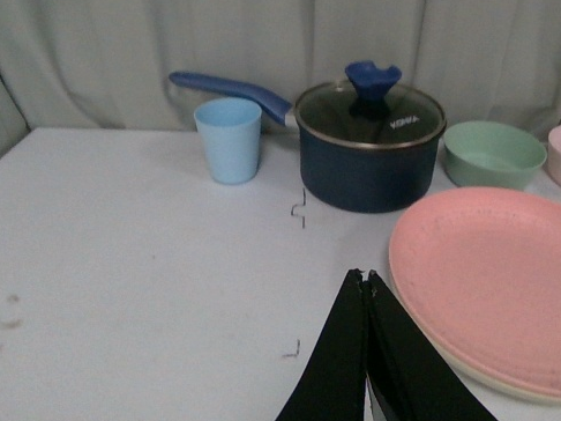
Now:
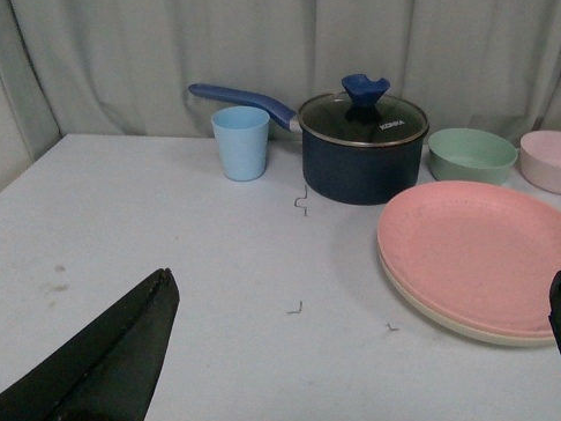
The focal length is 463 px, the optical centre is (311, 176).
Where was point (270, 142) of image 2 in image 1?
[263, 137]
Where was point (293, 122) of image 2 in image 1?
[289, 116]
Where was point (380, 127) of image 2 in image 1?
[390, 125]
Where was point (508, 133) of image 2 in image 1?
[533, 126]
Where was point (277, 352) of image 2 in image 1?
[269, 411]
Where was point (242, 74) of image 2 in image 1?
[231, 60]
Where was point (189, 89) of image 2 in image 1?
[170, 78]
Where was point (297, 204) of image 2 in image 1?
[294, 212]
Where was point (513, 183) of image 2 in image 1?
[539, 185]
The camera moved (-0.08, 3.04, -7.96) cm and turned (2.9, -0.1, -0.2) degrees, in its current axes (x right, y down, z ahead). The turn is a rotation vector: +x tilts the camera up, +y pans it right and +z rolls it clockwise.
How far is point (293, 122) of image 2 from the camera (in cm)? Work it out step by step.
In image 1: (289, 116)
Lens distortion: small
Without the rotation = (289, 116) rotated by (-2.9, 0.1, 0.2) degrees = (290, 140)
Parallax in y = 140 - 122 = 18 px
Pixels from centre = 140 - 176 = -36 px
Depth = (focal length × move down - pixels from centre × move ahead) / parallax = (463 × 3.04 - (-36) × (-7.96)) / 18 = (1407.52 - 286.56) / 18 = 1120.96 / 18 = 62.3 cm
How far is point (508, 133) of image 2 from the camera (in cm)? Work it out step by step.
In image 1: (533, 126)
Lens distortion: small
Without the rotation = (533, 126) rotated by (-2.9, 0.1, 0.2) degrees = (533, 150)
Parallax in x = 533 - 508 = 25 px
Pixels from centre = 533 - 311 = 222 px
Depth = (focal length × move right - pixels from centre × move ahead) / parallax = (463 × (-0.08) - 222 × (-7.96)) / 25 = (-37.04 - (-1767.12)) / 25 = 1730.08 / 25 = 69.2 cm
